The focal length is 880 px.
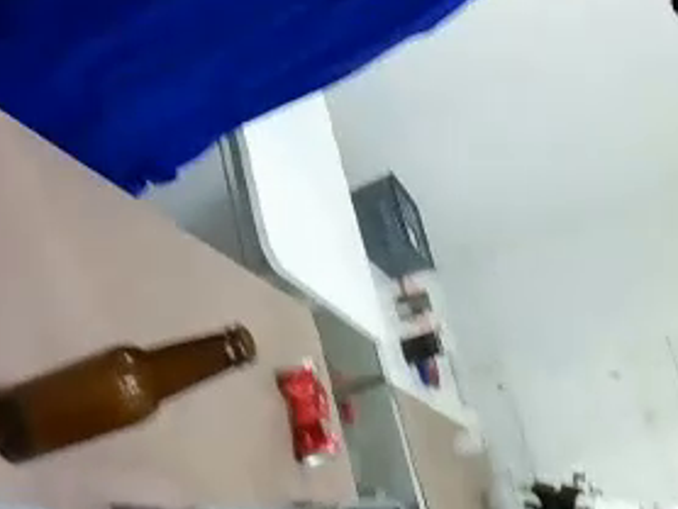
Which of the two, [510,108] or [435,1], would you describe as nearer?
[435,1]

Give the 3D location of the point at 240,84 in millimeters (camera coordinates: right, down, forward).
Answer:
(-95, -163, 828)

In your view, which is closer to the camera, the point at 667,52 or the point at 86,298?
the point at 86,298

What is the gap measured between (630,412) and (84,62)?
3.19m

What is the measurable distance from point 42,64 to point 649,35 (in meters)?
2.37

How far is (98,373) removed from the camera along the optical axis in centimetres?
54.8

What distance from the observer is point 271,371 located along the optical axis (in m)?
1.10

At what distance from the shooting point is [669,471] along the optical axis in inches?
131.29

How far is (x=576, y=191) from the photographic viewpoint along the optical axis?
363.9 cm

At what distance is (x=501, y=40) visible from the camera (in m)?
2.65

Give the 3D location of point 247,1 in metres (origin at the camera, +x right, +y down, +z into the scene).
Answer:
(-0.078, -0.213, 0.716)

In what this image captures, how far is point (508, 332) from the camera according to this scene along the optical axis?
3.75 m

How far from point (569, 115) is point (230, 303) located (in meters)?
2.29

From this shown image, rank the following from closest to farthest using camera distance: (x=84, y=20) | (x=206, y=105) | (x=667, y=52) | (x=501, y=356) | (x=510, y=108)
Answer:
(x=84, y=20) < (x=206, y=105) < (x=667, y=52) < (x=510, y=108) < (x=501, y=356)

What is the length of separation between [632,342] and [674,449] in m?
0.49

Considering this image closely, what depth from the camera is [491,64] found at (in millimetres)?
2759

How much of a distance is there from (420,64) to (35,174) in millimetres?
2127

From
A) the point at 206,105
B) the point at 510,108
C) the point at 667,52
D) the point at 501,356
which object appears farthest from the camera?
the point at 501,356

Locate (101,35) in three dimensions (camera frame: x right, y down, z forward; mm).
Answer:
(-197, -183, 697)

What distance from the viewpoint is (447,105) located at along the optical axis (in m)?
2.96

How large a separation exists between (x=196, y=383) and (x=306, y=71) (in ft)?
1.28

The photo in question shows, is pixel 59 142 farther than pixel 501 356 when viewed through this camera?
No

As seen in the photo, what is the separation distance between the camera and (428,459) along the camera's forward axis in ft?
6.86
